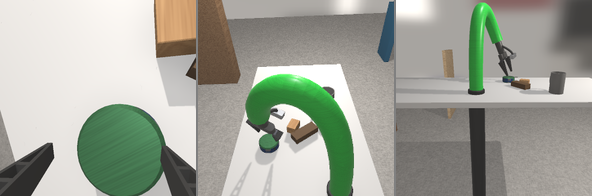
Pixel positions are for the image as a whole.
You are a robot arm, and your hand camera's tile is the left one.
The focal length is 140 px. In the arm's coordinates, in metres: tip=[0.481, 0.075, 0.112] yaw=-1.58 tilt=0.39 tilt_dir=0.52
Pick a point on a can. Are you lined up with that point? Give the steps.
Can: at (121, 150)
Spot straight below the gripper: (114, 144)
Error right in the image ≈ 0.006 m
Error up in the image ≈ -0.005 m
Image right, in the arm's axes = (cos(yaw), sin(yaw)) = (cos(-1.58), sin(-1.58)) = (-0.009, -1.000)
Image up, in the arm's axes = (-sin(yaw), cos(yaw)) = (1.000, -0.009)
Move = error right · image right + error up · image up = 0.006 · (-0.009, -1.000) + (-0.005) · (1.000, -0.009) = (-0.005, -0.006) m
New position = tip + move = (0.481, 0.075) + (-0.005, -0.006) = (0.476, 0.069) m
Distance to move = √((-0.005)² + (-0.006)²) = 0.008 m
Lined up (within 0.02 m)? 0.008 < 0.02, so yes
